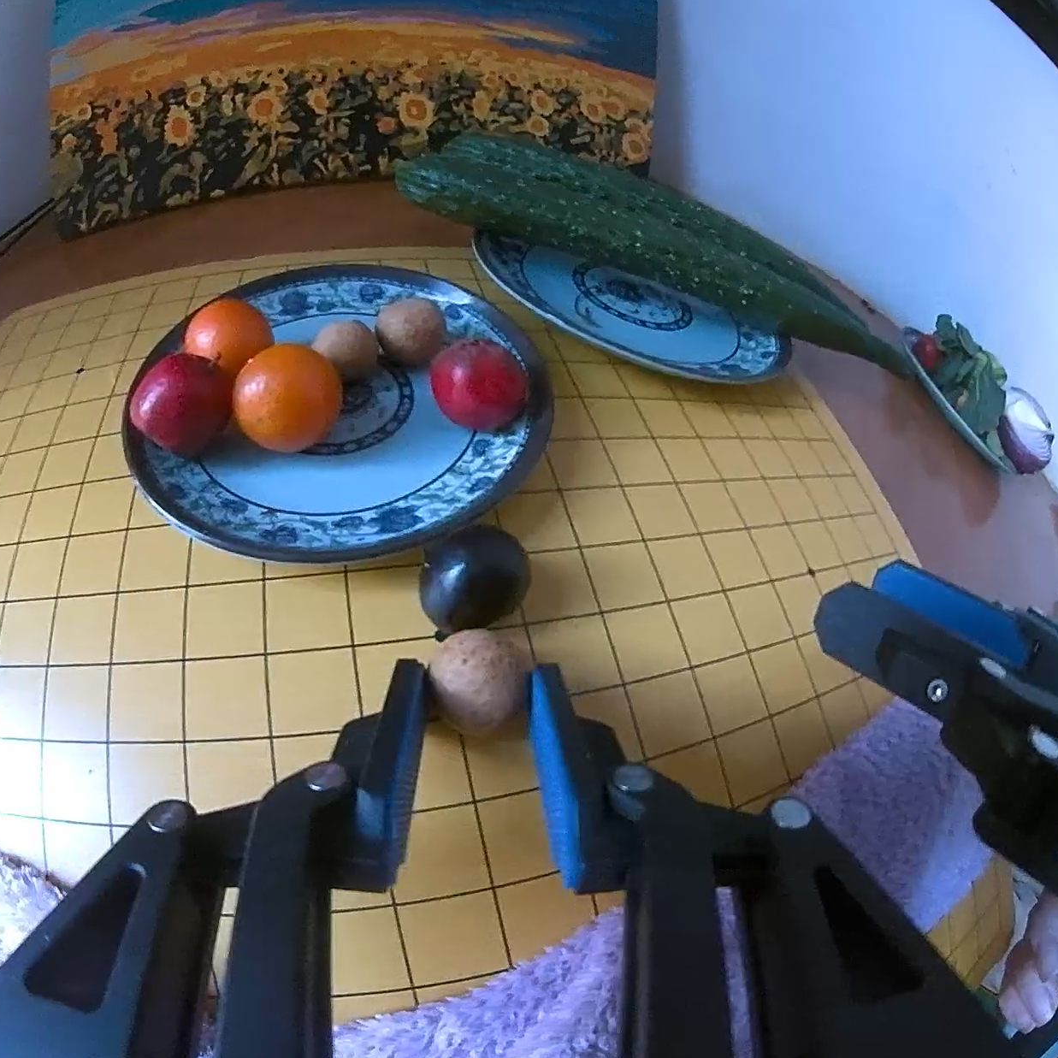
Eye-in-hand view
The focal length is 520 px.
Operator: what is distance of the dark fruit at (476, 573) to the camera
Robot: 12.2 cm
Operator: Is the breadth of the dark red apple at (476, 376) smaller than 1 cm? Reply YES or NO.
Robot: NO
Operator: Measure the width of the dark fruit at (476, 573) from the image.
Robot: 2.8 cm
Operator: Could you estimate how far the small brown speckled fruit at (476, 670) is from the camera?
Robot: 11.0 cm
